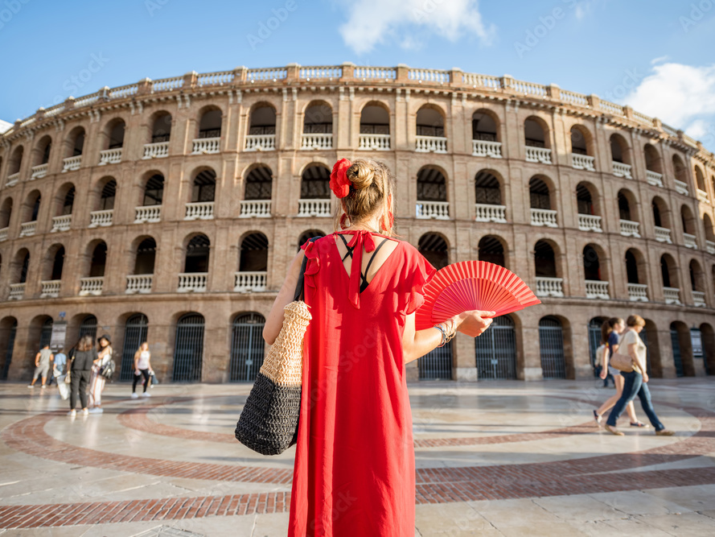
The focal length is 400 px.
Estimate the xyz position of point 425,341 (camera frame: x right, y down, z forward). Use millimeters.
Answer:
(309, 332, 1784)

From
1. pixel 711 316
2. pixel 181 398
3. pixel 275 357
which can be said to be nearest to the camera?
pixel 275 357

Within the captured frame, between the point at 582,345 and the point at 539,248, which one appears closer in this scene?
the point at 582,345

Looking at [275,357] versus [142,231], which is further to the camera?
[142,231]

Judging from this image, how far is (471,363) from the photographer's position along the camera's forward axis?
59.4ft

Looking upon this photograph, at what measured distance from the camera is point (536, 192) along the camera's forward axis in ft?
76.5

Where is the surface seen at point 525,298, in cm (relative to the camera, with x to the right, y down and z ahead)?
(85, 15, 197)

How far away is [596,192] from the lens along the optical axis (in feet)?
69.0

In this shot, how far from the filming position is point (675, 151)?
947 inches

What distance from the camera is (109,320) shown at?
19.3 m

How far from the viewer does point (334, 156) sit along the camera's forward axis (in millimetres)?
19809

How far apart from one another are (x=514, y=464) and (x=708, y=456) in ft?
8.45

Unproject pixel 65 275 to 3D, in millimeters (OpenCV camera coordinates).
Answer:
(-14691, 361, 20700)

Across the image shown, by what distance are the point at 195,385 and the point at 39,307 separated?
1019cm

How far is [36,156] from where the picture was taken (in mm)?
24503

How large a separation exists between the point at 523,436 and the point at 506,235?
47.6ft

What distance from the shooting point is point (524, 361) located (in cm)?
1832

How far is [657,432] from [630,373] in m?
1.02

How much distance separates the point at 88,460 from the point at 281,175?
53.3 feet

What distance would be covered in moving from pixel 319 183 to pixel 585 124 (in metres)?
15.3

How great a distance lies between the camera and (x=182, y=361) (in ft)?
62.6

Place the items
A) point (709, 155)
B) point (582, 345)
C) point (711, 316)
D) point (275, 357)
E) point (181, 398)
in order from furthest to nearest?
1. point (709, 155)
2. point (711, 316)
3. point (582, 345)
4. point (181, 398)
5. point (275, 357)

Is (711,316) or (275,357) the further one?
(711,316)
